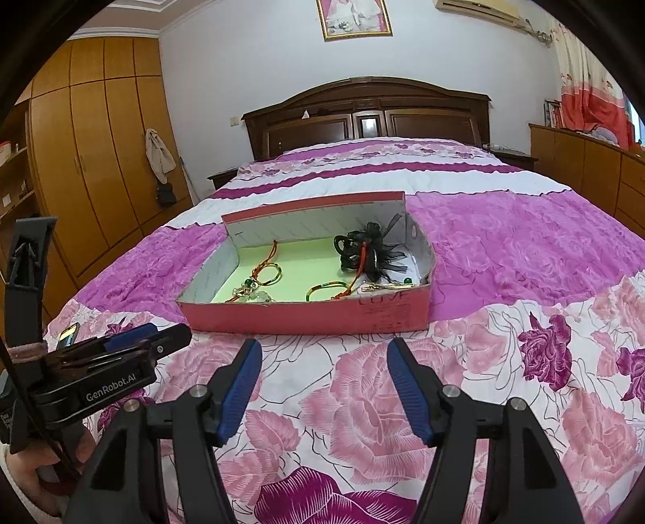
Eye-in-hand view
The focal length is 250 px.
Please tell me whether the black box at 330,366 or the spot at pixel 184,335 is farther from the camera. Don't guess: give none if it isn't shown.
none
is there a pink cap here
no
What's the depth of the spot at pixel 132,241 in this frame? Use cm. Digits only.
161.6
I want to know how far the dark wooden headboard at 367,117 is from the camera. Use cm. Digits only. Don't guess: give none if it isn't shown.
156.1
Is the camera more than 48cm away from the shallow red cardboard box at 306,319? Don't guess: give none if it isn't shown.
no
